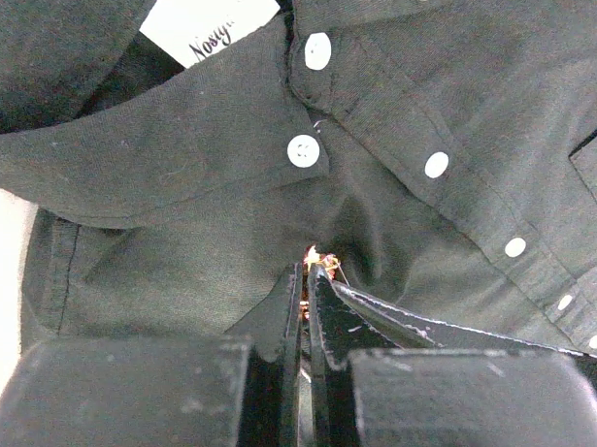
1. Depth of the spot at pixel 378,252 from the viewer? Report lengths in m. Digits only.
0.179
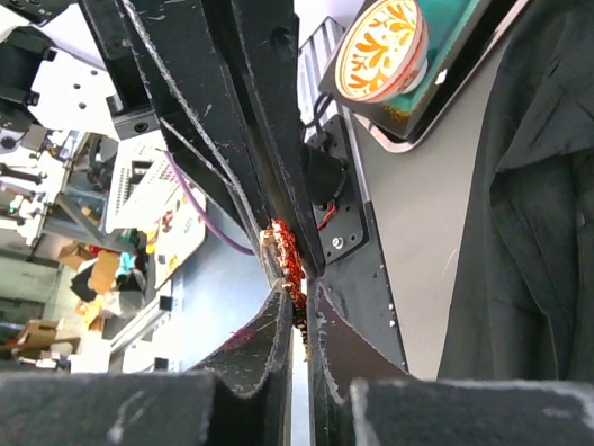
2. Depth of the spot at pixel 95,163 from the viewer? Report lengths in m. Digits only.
2.956
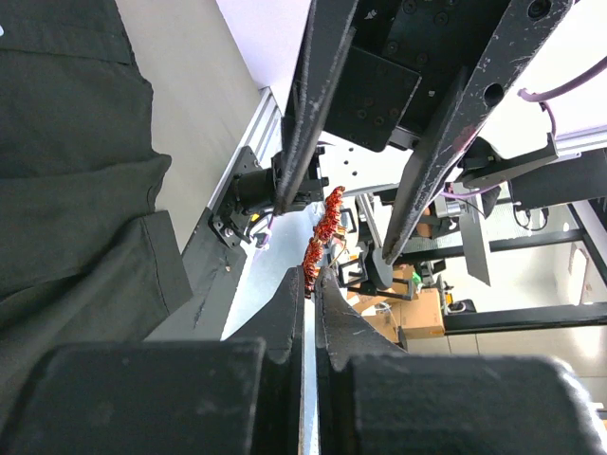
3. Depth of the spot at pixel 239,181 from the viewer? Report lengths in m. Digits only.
0.576
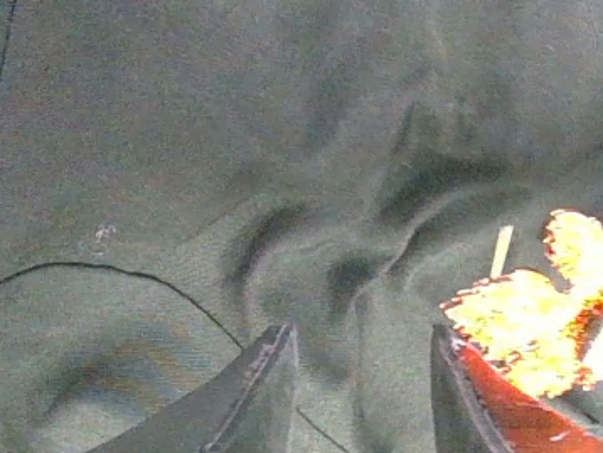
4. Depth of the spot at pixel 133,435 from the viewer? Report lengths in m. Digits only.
0.087
